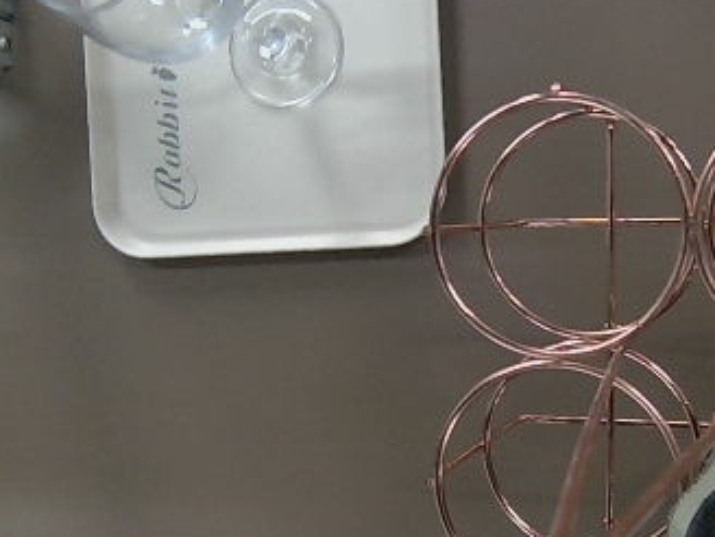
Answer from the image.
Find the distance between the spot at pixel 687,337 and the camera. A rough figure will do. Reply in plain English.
Roughly 0.53 m.
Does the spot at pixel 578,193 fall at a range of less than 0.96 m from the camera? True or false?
true
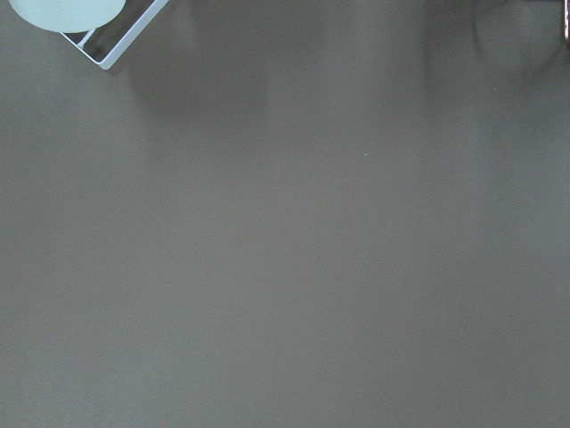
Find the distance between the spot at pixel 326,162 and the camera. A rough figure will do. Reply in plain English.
Roughly 0.38 m.
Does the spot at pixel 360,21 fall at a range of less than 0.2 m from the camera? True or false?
false
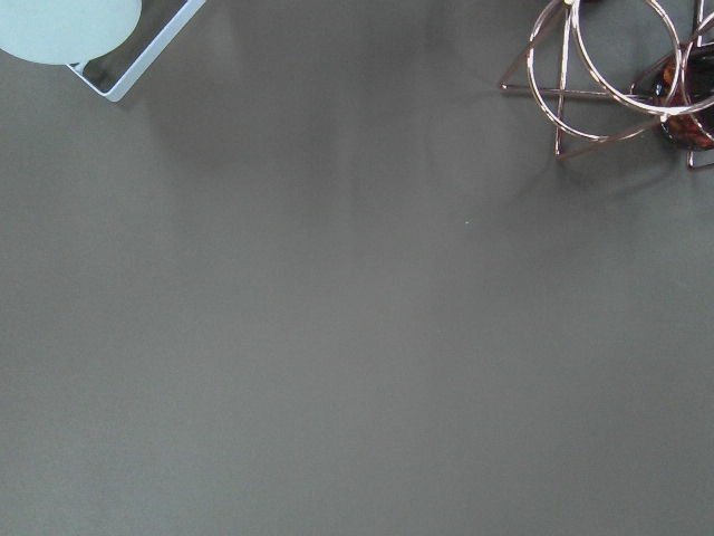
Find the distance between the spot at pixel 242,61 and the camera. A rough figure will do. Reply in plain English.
Roughly 0.35 m.
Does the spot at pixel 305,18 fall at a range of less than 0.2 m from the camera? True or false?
false
